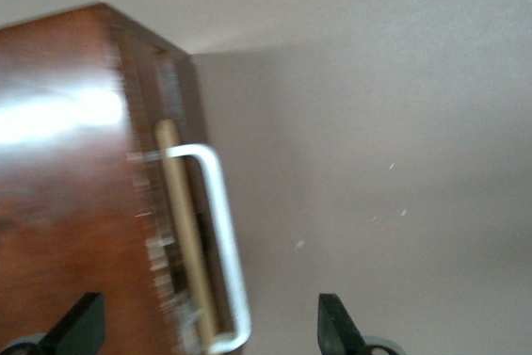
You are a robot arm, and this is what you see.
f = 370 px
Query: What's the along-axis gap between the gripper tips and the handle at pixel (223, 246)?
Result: 12.7 cm or so.
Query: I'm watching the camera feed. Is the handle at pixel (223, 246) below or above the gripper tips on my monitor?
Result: The handle at pixel (223, 246) appears above the gripper tips in the photo.
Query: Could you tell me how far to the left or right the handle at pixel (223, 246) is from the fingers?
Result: About 0.2 cm to the right, I think.
